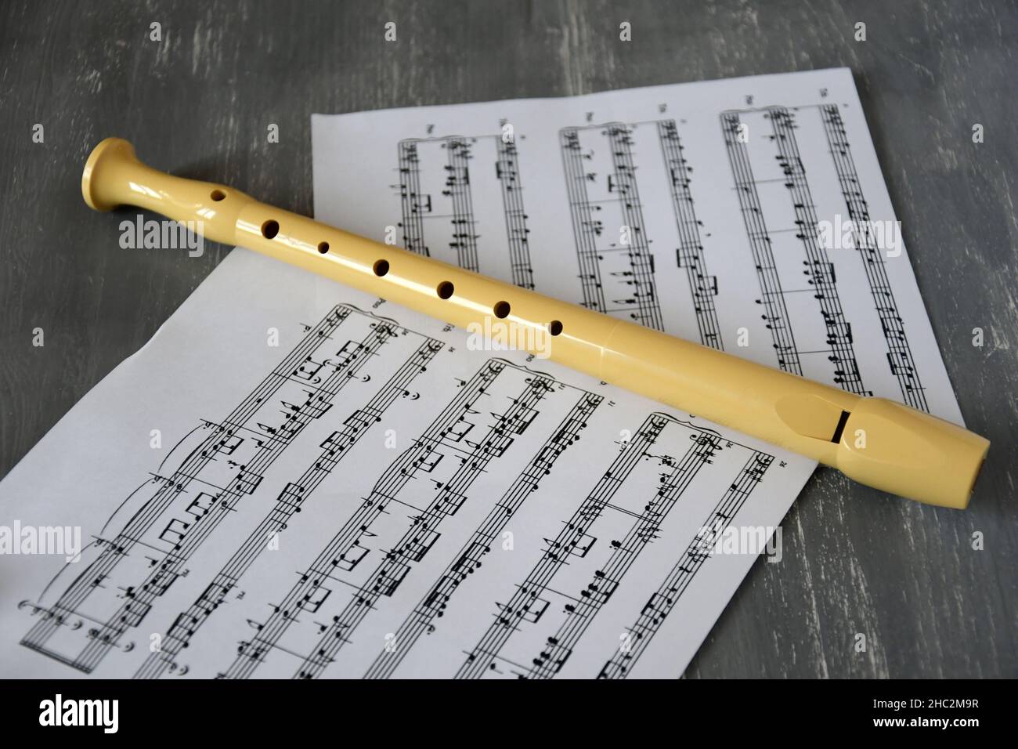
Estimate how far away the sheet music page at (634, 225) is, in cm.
41.2
